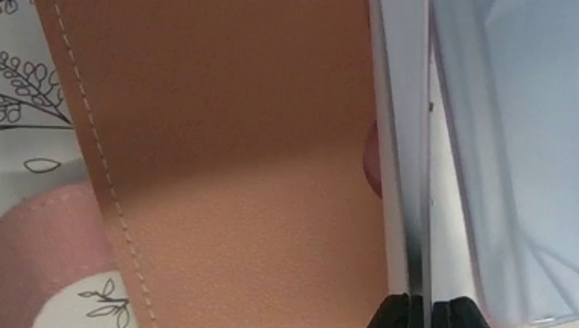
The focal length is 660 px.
1. In three-dimensional space, how far apart are the spot at (210, 186) and the spot at (9, 233)? Report lengths in mm. Answer in JSON.
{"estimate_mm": 40}
2. How far is the spot at (9, 233) from where the picture was taken? Report lengths in mm. Answer in JSON.
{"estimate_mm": 147}
3. How far off is the spot at (189, 2) from whoever took this picture? Report lengths in mm. Answer in JSON.
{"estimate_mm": 136}
4. What is the Euclidean distance between the spot at (438, 81) and the spot at (189, 2)? Report lengths in mm. Answer in JSON.
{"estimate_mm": 53}
5. Give the depth of the spot at (300, 169) relative to the camera. Report lengths in mm. Answer in JSON.
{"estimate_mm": 145}
6. What's the spatial distance between the spot at (300, 169) and the spot at (184, 8)? Report lengths in mm. Answer in JSON.
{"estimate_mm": 41}
